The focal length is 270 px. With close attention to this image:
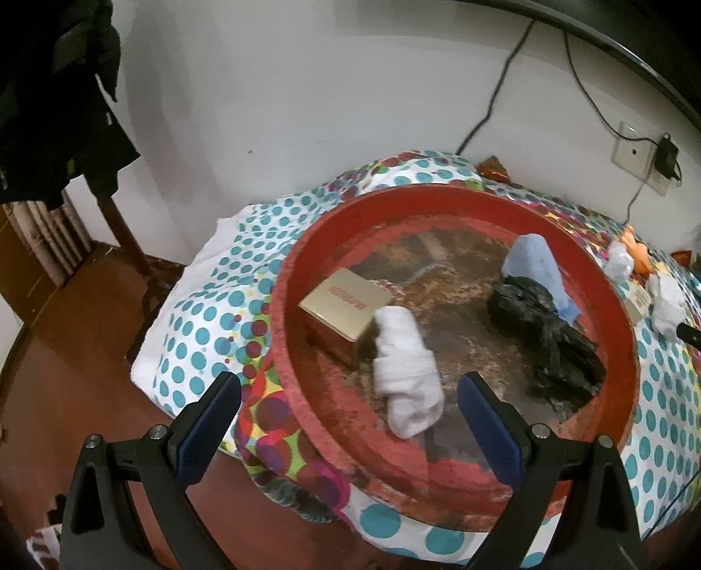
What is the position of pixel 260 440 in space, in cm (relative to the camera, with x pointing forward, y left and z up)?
(15.4, 5.9, -9.4)

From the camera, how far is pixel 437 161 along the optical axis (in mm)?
357

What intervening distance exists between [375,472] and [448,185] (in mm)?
295

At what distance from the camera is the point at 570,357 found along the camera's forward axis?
142 millimetres

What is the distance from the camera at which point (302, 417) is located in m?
0.13

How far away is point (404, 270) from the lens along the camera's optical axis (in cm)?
24.8

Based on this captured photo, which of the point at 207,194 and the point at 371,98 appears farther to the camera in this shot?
the point at 207,194

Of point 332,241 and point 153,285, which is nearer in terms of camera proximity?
point 332,241

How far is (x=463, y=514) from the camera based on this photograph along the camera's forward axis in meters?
0.09

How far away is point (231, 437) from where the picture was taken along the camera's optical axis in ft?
0.93

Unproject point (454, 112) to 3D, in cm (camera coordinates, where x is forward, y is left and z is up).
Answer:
(34.4, -17.2, 30.6)

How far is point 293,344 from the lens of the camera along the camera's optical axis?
0.569 ft

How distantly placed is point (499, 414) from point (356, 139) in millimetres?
501

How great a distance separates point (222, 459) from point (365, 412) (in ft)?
2.59

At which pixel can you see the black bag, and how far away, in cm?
[543,333], 15.4 cm

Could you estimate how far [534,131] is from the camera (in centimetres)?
30.5

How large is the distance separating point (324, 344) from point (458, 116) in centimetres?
41.9

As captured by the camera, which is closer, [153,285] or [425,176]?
[425,176]
